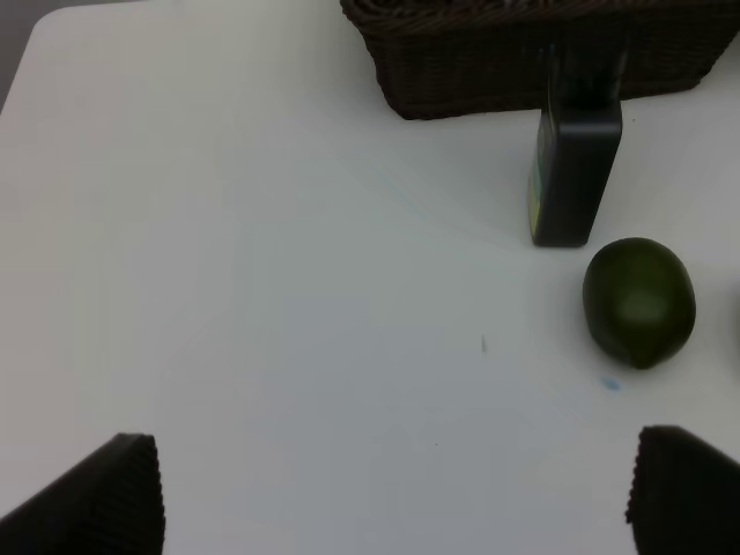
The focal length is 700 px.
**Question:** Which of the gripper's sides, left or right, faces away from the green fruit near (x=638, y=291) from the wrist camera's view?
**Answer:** left

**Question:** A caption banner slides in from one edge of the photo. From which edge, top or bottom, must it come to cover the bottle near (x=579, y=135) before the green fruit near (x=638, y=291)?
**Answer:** top

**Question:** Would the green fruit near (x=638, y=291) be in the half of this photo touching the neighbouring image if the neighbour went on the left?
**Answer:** no

